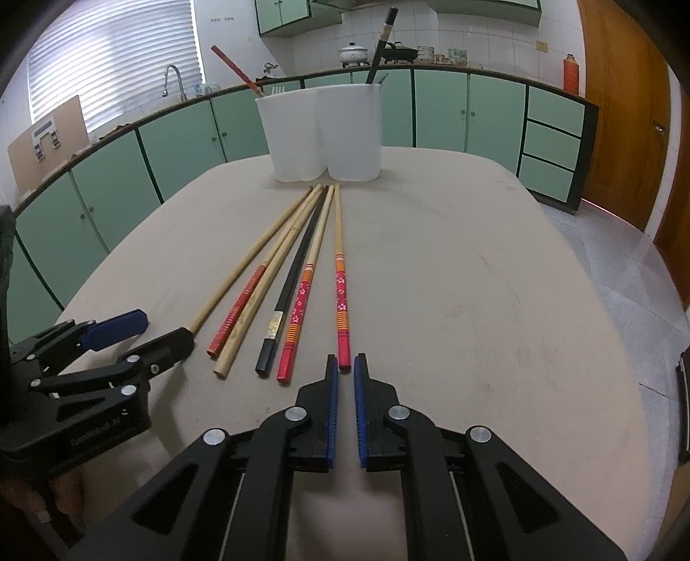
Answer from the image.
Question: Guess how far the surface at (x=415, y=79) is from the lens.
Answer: 122.6 cm

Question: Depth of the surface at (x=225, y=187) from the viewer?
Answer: 35.4 cm

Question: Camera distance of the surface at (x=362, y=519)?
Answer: 7.6 cm

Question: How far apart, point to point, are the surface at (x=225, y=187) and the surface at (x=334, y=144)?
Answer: 18.9 cm

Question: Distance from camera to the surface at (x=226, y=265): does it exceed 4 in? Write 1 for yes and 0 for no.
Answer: 1

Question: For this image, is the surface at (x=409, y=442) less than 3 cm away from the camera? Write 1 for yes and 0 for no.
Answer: 0

